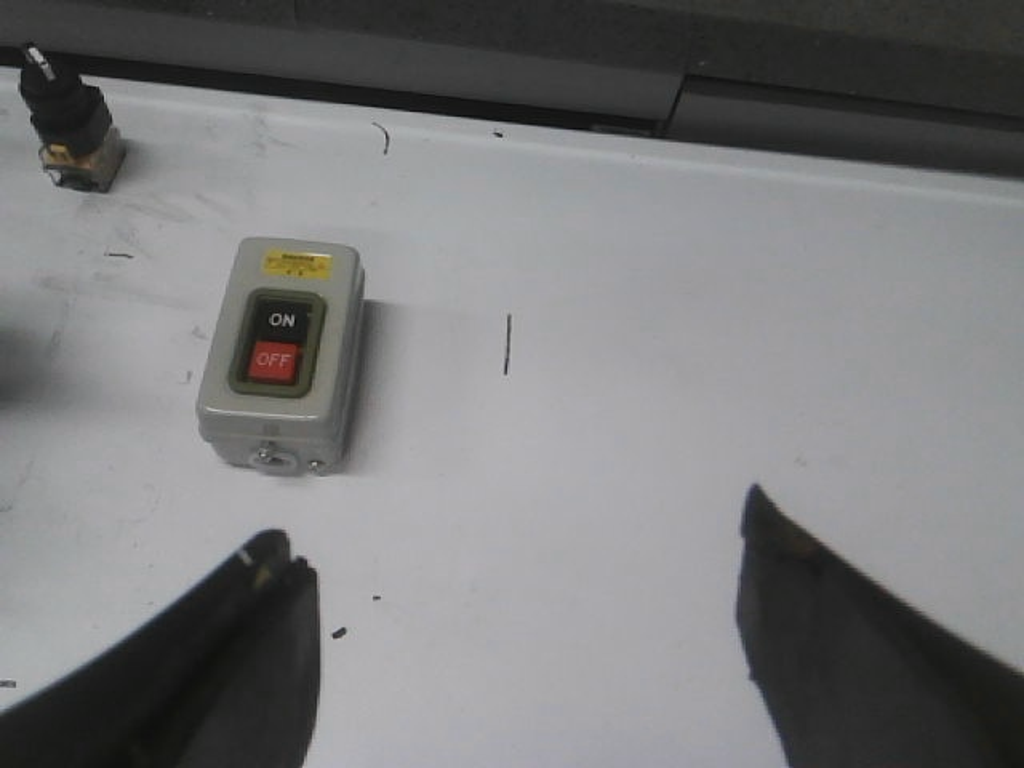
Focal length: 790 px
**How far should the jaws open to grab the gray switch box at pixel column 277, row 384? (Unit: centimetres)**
6.0 centimeters

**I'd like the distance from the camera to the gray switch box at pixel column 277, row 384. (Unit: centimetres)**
32.3 centimeters

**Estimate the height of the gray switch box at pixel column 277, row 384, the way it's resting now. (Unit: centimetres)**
5.4 centimeters

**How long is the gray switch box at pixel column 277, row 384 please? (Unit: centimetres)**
10.5 centimeters

